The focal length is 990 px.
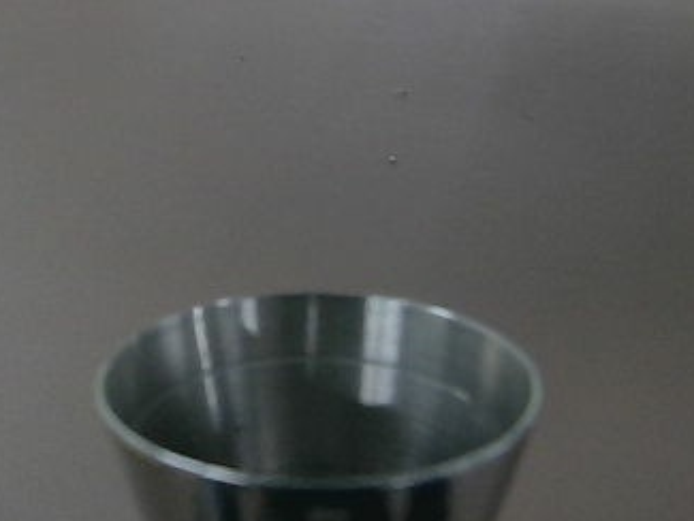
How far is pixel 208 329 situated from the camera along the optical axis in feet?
0.421

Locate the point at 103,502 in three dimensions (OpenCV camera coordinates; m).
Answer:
(-0.081, 0.080, 0.330)

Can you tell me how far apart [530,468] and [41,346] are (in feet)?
0.608

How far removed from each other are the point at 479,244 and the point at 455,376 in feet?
0.995

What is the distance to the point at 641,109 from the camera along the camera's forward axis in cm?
49.8

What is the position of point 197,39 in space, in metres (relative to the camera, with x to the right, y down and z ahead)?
(-0.086, -0.128, 0.561)

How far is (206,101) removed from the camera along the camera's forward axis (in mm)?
512

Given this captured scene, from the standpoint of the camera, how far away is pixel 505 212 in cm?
44.1

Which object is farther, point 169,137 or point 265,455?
point 169,137

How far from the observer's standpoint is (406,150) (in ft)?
1.566

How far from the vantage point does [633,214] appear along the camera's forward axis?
0.439 metres

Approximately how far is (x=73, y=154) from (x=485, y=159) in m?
0.199

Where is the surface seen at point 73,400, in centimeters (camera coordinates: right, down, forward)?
(-10.0, 5.2, 36.2)

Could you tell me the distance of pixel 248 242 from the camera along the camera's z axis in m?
0.428

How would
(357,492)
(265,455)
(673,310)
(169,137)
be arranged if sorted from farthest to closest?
(169,137), (673,310), (265,455), (357,492)

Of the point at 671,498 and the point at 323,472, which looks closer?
the point at 323,472

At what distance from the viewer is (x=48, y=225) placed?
437mm

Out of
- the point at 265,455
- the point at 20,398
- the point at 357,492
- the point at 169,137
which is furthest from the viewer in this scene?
the point at 169,137

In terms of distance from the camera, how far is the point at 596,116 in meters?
0.496

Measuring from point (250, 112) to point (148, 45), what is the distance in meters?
0.096

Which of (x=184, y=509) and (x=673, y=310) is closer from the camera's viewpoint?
(x=184, y=509)

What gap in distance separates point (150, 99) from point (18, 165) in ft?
0.270

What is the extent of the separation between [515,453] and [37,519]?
25.6 cm
